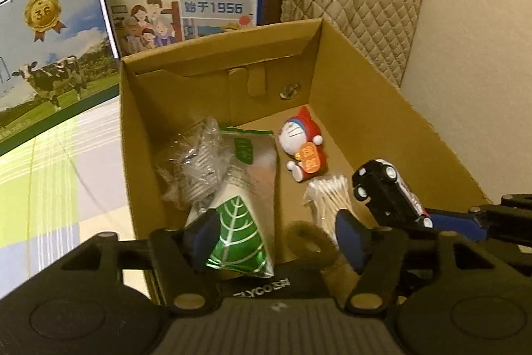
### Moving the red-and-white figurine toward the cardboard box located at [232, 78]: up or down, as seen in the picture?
Up

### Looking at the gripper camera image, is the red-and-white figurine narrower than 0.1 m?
Yes

